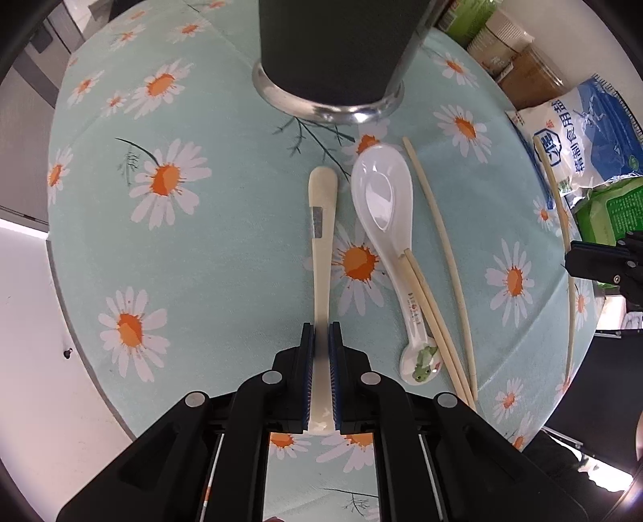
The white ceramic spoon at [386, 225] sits 133 mm from the camera.
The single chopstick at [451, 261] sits 148 mm from the camera.
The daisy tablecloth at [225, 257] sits 132 mm from the camera.
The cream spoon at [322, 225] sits 135 mm from the camera.
